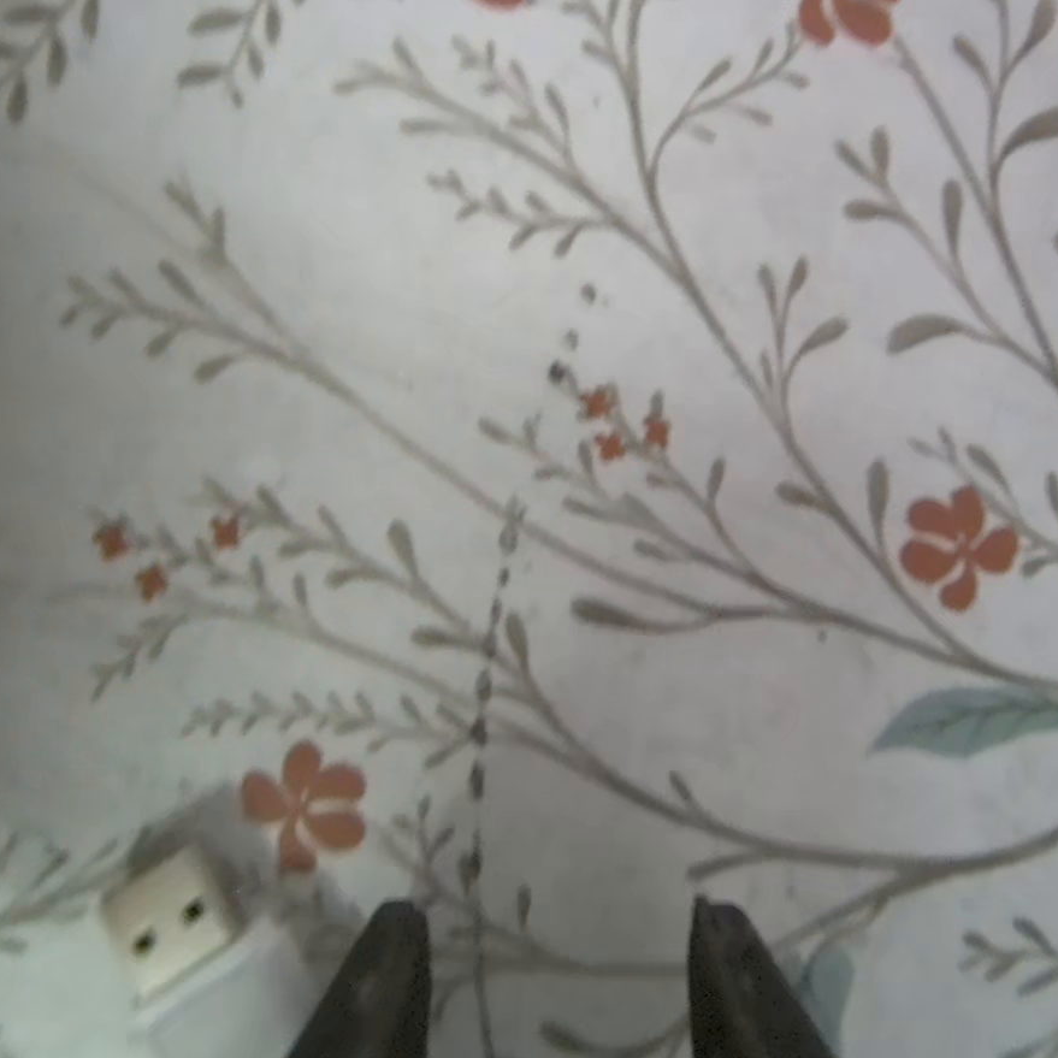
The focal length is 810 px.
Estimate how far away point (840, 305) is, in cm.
11.1
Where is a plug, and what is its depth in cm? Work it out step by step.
Location: (172, 918)
Edge pixels: (116, 954), (222, 890)
Apparent size = √((222 − 116)² + (954 − 890)²) = 124 px
True size ≈ 1.4 cm
Depth = focal length × true size ÷ apparent size = 810 × 1.4 ÷ 124 = 9.1 cm
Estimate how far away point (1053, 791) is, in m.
0.108
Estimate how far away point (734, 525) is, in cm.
10.7
